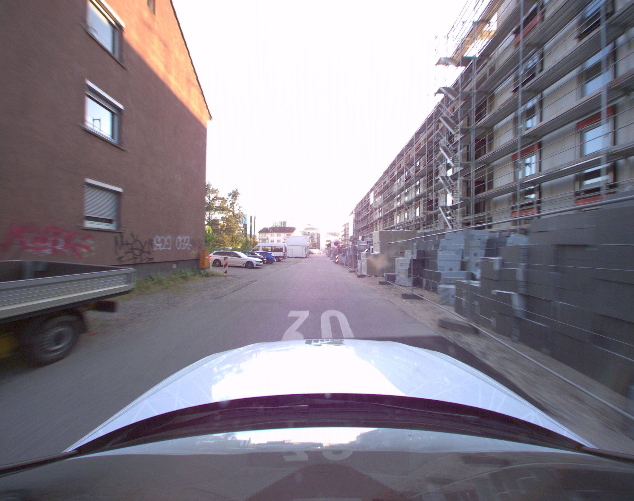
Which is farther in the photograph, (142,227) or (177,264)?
(177,264)

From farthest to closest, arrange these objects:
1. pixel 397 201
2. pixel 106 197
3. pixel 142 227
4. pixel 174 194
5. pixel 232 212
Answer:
pixel 232 212
pixel 397 201
pixel 174 194
pixel 142 227
pixel 106 197

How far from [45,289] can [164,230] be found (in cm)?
784

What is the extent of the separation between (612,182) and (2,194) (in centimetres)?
1676

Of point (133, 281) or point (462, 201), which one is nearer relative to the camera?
point (133, 281)

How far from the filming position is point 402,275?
36.3 ft

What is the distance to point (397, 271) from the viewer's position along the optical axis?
524 inches

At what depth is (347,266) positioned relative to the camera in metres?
24.7

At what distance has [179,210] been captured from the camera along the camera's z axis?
11342 millimetres

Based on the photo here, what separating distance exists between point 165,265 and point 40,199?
202 inches

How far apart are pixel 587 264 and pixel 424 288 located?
7.22m

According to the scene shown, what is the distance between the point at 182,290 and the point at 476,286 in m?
9.41

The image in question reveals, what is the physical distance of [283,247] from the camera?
109 feet

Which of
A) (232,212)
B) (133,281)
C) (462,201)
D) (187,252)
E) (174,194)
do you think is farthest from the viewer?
(232,212)

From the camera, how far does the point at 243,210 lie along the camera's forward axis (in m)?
68.6

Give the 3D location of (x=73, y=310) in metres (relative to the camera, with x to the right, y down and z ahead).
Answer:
(-4.06, 0.99, 3.88)

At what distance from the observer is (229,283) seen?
1115cm

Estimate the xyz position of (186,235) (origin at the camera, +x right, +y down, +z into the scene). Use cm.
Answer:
(-681, -67, 1200)

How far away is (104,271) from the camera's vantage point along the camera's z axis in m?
4.02

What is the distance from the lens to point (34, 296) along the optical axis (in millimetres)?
3059

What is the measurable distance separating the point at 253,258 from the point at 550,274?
2029 cm

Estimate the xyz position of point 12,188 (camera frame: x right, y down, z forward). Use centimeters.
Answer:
(-668, -129, 512)

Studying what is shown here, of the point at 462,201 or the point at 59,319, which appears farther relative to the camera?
the point at 462,201
